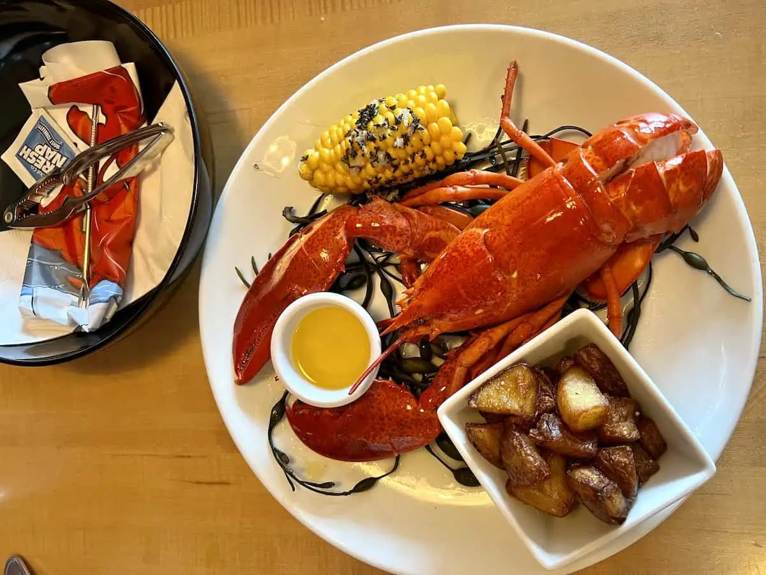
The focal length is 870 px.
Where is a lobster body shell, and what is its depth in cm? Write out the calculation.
Position in the image: (560, 227)
Endpoints: (388, 331), (719, 152)
Size in the image = sqrt((719 - 388)**2 + (331 - 152)**2) = 376 px
True size ~ 20.1 cm
Depth = focal length * true size / size in the image = 870 * 20.1 / 376 = 46.5 cm
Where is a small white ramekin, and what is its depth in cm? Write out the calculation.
Position in the image: (286, 337)
Endpoints: (317, 406), (318, 292)
Size in the image = sqrt((318 - 317)**2 + (406 - 292)**2) = 114 px
True size ~ 6.1 cm
Depth = focal length * true size / size in the image = 870 * 6.1 / 114 = 46.6 cm
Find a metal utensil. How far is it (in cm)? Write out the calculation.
Position in the image: (88, 216)
Endpoints: (83, 306), (96, 106)
Size in the image = sqrt((96 - 83)**2 + (306 - 106)**2) = 200 px
True size ~ 11.7 cm
Depth = focal length * true size / size in the image = 870 * 11.7 / 200 = 50.9 cm
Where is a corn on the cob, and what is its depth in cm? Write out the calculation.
Position in the image: (385, 144)
Endpoints: (301, 175), (456, 118)
Size in the image = sqrt((456 - 301)**2 + (175 - 118)**2) = 165 px
True size ~ 8.9 cm
Depth = focal length * true size / size in the image = 870 * 8.9 / 165 = 46.9 cm
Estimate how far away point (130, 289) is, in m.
0.499
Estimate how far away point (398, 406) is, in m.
0.478
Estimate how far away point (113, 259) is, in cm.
49.7
